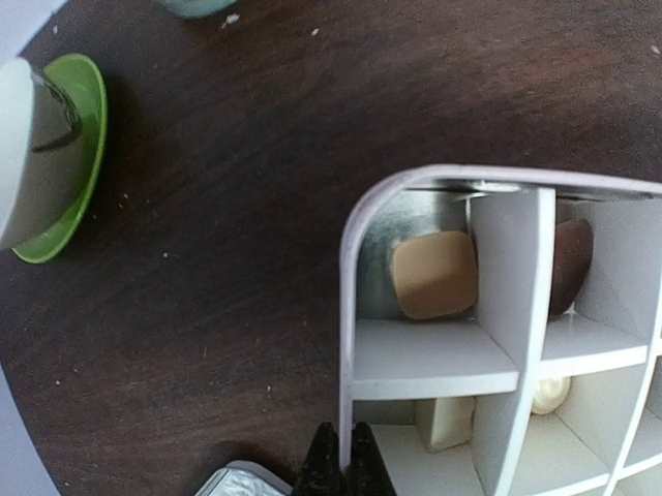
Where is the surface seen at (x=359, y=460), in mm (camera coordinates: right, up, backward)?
(5, -47, -72)

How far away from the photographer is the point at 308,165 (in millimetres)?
159

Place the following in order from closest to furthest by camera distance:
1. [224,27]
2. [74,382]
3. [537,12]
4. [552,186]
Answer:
[552,186] < [537,12] < [224,27] < [74,382]

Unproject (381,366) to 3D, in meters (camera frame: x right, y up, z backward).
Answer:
(0.010, -0.025, -0.078)

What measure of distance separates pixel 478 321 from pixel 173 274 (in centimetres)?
15.2

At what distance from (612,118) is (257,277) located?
19.9cm

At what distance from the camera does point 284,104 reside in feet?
0.525

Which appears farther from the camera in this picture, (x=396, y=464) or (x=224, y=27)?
(x=224, y=27)

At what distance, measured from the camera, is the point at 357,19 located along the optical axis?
15.1 cm

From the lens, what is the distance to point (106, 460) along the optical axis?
0.196 metres

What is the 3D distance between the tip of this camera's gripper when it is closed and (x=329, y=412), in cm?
7.2

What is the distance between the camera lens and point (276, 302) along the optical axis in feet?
0.537

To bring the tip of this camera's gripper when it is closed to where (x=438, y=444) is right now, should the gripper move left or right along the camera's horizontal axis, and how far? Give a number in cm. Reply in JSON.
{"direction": "right", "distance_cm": 3.1}

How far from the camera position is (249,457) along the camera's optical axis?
170 mm

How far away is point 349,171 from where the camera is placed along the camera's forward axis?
15.5cm

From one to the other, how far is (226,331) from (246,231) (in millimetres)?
52

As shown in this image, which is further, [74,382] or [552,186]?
[74,382]

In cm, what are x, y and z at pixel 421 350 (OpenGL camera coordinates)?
(2.1, -2.4, -8.6)

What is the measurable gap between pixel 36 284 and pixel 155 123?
16.7cm

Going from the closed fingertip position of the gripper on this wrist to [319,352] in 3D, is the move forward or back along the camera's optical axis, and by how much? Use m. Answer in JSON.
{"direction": "forward", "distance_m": 0.067}

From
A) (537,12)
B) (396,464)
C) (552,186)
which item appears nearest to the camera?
(552,186)

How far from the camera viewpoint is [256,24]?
0.531ft

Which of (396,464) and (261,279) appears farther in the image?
(261,279)

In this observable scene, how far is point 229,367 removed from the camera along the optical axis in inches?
6.69

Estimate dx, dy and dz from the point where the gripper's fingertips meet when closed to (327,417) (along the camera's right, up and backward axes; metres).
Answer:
(-0.007, -0.027, -0.068)

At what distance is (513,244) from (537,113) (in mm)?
101

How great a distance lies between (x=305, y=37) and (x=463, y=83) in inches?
3.32
